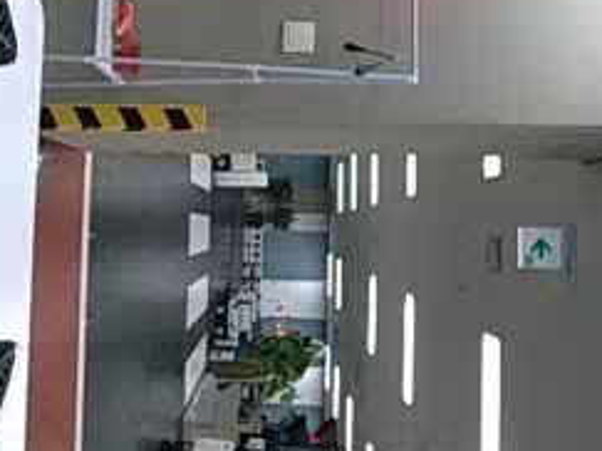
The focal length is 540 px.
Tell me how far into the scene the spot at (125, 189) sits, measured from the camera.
about 3.84 m
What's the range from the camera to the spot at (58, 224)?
about 2.64 m
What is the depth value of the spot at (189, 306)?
about 6.83 m
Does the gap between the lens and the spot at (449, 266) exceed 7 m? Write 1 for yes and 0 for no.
0
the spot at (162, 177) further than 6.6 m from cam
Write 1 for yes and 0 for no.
0
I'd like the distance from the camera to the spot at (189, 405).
about 6.99 m
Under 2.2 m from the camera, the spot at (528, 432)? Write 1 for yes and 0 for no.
0
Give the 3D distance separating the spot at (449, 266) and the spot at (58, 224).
about 3.66 m
